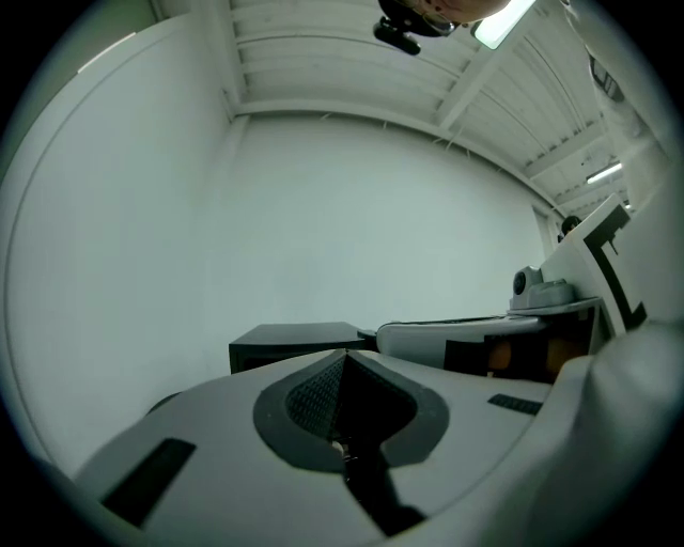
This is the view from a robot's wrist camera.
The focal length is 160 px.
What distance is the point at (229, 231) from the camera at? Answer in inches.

33.4

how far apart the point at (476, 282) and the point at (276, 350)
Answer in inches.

59.3

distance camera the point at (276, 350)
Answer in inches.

13.4

